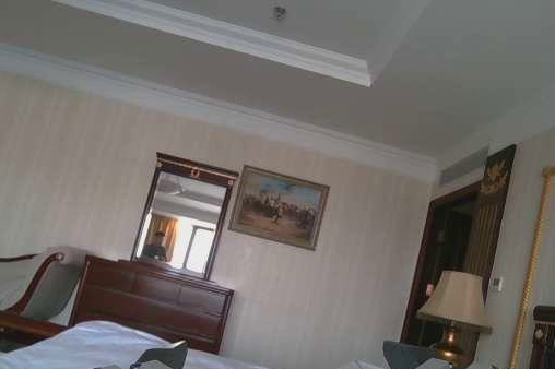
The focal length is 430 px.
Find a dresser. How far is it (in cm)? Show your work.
Position in the image: (167, 305)
Opposite edges: (78, 288), (226, 317)
Span in pixels = √((226 - 78)² + (317 - 288)²) = 151 px
Physical span ≈ 109.8 cm
Depth = focal length × physical span / span in pixels = 430 × 109.8 / 151 = 312.7 cm
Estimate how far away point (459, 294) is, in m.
2.431
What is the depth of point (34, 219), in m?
3.562
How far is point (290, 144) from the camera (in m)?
3.751
